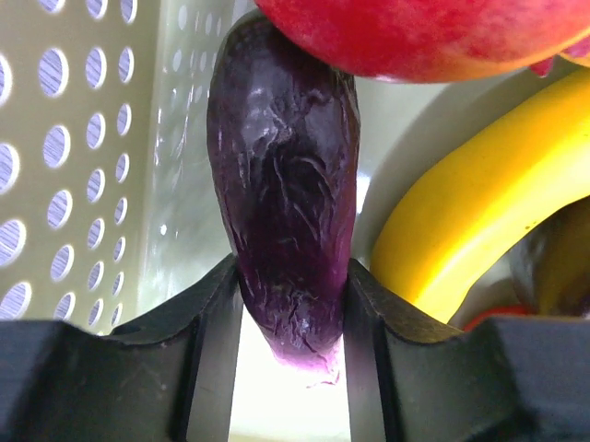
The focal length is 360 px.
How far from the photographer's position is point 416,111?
12.4cm

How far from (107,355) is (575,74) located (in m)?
0.130

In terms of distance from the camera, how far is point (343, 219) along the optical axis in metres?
0.097

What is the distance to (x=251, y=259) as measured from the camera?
0.101 metres

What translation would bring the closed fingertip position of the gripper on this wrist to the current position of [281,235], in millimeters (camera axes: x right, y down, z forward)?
(-1, -14, -54)

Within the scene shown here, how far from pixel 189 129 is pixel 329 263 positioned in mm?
69

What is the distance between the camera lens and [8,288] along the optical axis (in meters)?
0.073

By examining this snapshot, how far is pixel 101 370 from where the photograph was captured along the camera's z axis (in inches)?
1.78

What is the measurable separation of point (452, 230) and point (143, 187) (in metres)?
0.105

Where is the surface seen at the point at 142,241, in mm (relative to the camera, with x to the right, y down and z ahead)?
(-61, 8, 142)

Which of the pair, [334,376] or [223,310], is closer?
[223,310]

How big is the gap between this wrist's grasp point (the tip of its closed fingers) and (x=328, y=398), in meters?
0.084

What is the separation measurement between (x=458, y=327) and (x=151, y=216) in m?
0.141

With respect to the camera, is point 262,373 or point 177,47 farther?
point 262,373

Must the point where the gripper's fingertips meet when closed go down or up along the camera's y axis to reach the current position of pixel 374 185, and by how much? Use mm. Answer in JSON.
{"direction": "up", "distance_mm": 31}

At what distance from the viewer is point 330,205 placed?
0.092 meters

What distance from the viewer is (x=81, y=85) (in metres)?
0.080

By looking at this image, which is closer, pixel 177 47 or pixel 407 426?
pixel 407 426

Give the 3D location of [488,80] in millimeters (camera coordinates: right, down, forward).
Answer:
(64, -47, 119)

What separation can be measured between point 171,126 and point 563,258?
0.131 m

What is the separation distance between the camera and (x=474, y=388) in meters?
0.041

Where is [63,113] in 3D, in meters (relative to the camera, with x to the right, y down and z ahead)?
(-0.049, -0.023, 0.076)

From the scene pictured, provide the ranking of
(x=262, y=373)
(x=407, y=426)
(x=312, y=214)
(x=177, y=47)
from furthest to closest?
1. (x=262, y=373)
2. (x=177, y=47)
3. (x=312, y=214)
4. (x=407, y=426)

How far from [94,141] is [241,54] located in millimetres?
44

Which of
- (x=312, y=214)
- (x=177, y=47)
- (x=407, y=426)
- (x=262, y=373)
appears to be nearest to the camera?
(x=407, y=426)

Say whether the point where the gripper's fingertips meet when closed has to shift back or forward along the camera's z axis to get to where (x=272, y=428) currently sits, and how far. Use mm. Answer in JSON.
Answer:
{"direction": "forward", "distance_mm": 45}

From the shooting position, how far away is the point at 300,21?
60 millimetres
